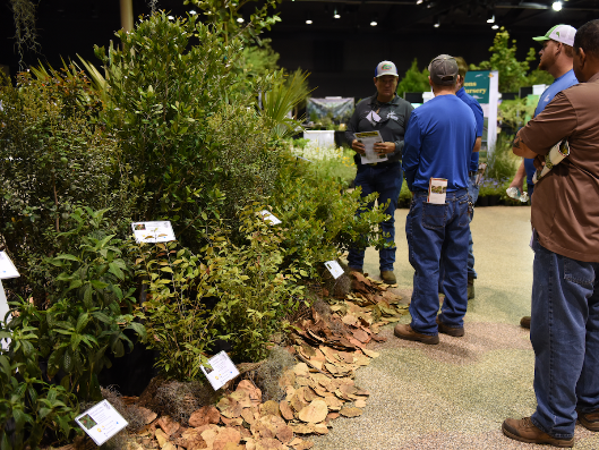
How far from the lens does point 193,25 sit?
242 cm

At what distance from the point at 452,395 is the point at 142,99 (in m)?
1.99

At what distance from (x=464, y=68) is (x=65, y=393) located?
10.9 feet

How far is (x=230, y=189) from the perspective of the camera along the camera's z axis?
2.61 m

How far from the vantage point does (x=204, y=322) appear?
2.28 m

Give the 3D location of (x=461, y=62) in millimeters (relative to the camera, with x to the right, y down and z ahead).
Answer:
(1208, -1208, 3624)

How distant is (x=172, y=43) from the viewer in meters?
2.21

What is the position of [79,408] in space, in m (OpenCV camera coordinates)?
(-0.74, 0.62, 1.66)

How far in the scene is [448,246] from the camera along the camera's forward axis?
115 inches

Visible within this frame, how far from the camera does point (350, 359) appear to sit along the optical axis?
2.66m

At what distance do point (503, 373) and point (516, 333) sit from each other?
0.59 metres

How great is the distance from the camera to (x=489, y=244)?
5.32 m

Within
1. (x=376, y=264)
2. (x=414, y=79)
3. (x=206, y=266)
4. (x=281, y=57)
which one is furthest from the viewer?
(x=281, y=57)

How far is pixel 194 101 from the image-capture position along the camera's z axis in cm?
234

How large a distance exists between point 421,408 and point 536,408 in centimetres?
52

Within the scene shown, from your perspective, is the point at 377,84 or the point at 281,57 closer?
the point at 377,84

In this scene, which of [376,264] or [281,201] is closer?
[281,201]

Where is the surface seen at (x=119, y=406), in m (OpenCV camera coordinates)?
(-0.68, 0.69, 1.87)

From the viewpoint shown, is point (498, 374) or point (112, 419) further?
point (498, 374)

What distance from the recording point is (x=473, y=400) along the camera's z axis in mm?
2310

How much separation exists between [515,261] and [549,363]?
2962 mm

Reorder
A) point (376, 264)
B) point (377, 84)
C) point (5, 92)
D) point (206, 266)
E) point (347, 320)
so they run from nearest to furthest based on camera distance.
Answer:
point (5, 92)
point (206, 266)
point (347, 320)
point (377, 84)
point (376, 264)

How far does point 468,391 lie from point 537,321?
626 millimetres
